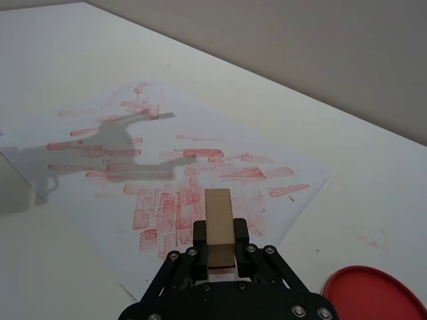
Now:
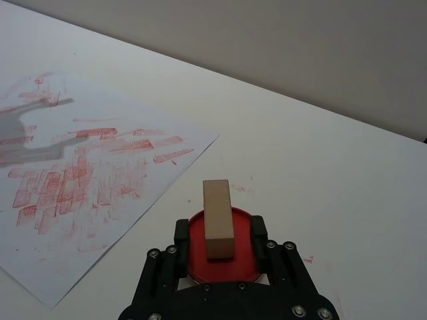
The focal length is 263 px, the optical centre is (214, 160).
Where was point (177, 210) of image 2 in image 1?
[306, 259]
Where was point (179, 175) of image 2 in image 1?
[299, 214]
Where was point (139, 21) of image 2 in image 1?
[232, 38]
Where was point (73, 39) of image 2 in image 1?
[163, 49]
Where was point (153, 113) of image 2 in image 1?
[257, 137]
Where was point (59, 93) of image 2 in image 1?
[158, 105]
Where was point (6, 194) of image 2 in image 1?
[124, 212]
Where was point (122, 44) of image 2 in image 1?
[211, 59]
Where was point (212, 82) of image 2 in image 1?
[311, 109]
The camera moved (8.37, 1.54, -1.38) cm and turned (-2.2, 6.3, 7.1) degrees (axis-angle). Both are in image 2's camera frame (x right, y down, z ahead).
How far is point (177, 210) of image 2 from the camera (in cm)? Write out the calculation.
Match in image 1: (306, 259)
Lens distortion: small
With the camera's turn undone = (306, 259) rotated by (2.2, -6.3, -7.1) degrees = (284, 235)
Parallax in x = 284 - 177 = 107 px
Pixels from centre = 284 - 214 = 70 px
Depth = (focal length * move right - pixels from centre * move ahead) / parallax = (263 * 8.37 - 70 * (-1.38)) / 107 = (2201.31 - (-96.6)) / 107 = 2297.91 / 107 = 21.5 cm
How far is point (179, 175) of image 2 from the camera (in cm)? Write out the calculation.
Match in image 1: (299, 214)
Lens distortion: small
With the camera's turn undone = (299, 214) rotated by (2.2, -6.3, -7.1) degrees = (273, 193)
Parallax in x = 273 - 179 = 94 px
Pixels from centre = 273 - 214 = 59 px
Depth = (focal length * move right - pixels from centre * move ahead) / parallax = (263 * 8.37 - 59 * (-1.38)) / 94 = (2201.31 - (-81.42)) / 94 = 2282.73 / 94 = 24.3 cm
